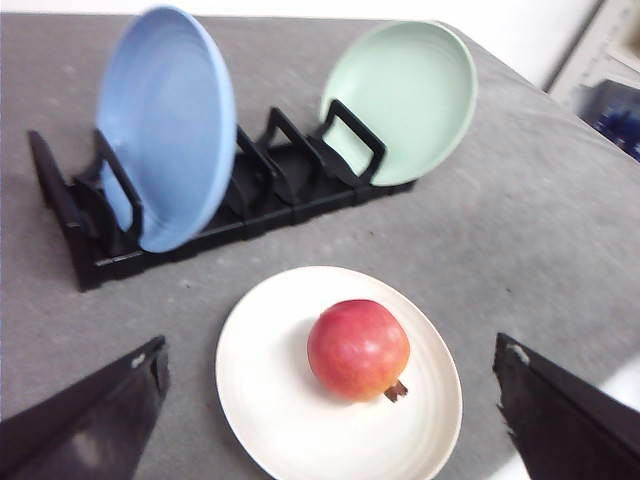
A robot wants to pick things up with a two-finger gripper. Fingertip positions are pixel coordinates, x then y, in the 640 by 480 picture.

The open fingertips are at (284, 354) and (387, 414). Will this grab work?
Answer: No

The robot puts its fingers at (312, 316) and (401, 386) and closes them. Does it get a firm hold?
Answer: Yes

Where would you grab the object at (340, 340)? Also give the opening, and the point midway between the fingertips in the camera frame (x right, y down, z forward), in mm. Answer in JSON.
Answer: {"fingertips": [[311, 318], [404, 381]], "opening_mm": 90, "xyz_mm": [19, 89, 368]}

